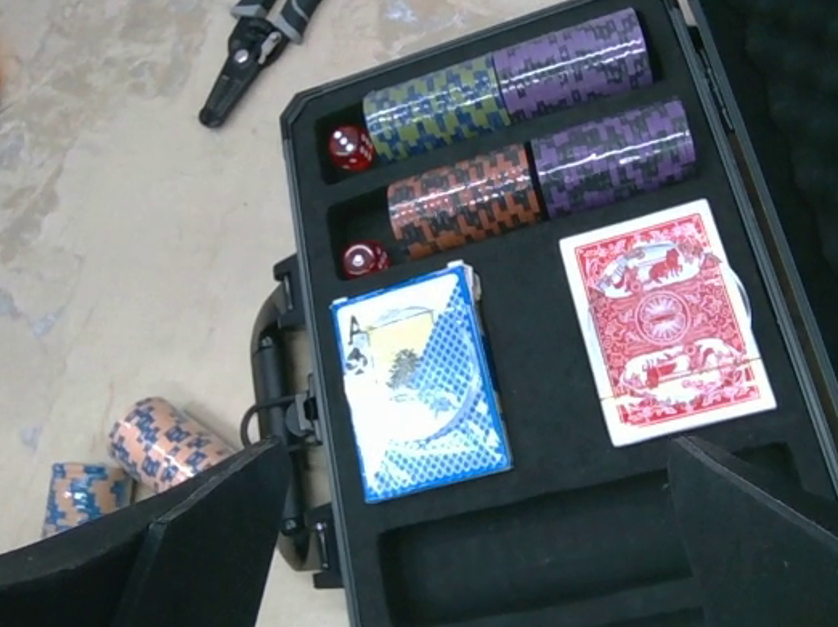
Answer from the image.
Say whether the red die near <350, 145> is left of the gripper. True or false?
True
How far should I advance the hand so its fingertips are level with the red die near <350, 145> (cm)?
22.9 cm
